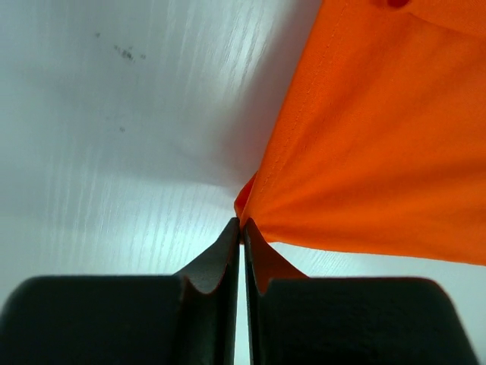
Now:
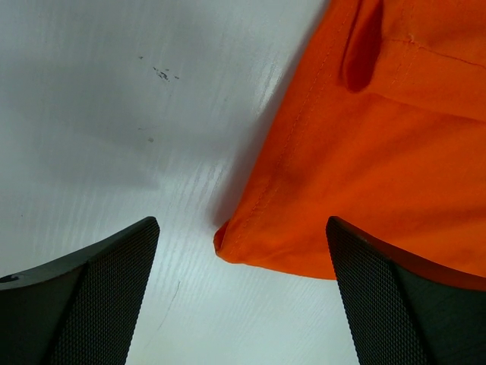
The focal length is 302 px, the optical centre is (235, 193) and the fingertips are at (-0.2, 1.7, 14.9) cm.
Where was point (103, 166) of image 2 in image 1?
[73, 163]
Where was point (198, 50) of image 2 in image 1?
[165, 21]
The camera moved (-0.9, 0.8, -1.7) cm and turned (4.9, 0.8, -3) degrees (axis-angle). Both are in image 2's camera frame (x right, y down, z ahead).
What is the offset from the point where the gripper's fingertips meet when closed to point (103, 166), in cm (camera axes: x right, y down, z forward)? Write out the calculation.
Match in image 1: (73, 163)
Lens distortion: small
Corrected for the turn = (73, 163) rotated by (-4.9, -0.8, 3) degrees = (70, 180)
Disparity in x = 70 − 103 = -33 px
Pixels from centre = 70 − 235 = -165 px
Depth = (focal length × move right − pixels from centre × move ahead) / disparity = (302 × (-0.9) − (-165) × (-1.7)) / (-33) = (-271.8 − 280.5) / (-33) = -552.3 / (-33) = 16.7 cm
Right of the camera = (x − centre x) × depth / focal length = (103 − 235) × 16.7 / 302 = -7.3 cm
Down from the camera = (y − centre y) × depth / focal length = (166 − 193) × 16.7 / 302 = -1.5 cm
Offset = (right, down, depth) − fingertips = (-7.3, -1.5, 16.7) − (-0.2, 1.7, 14.9) = (-7.1, -3.2, 1.8) cm
If I closed now, would that point be between the fingertips? no
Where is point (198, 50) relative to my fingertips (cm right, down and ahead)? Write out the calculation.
Match in image 1: (165, 21)
Lens distortion: small
Corrected for the turn = (165, 21) rotated by (-4.9, -0.8, 3) degrees = (172, 50)
Disparity in x = 172 − 198 = -26 px
Pixels from centre = 172 − 235 = -63 px
Depth = (focal length × move right − pixels from centre × move ahead) / disparity = (302 × (-0.9) − (-63) × (-1.7)) / (-26) = (-271.8 − 107.1) / (-26) = -378.9 / (-26) = 14.6 cm
Right of the camera = (x − centre x) × depth / focal length = (198 − 235) × 14.6 / 302 = -1.8 cm
Down from the camera = (y − centre y) × depth / focal length = (50 − 193) × 14.6 / 302 = -6.9 cm
Offset = (right, down, depth) − fingertips = (-1.8, -6.9, 14.6) − (-0.2, 1.7, 14.9) = (-1.6, -8.6, -0.3) cm
If I closed now, would that point be between the fingertips? no
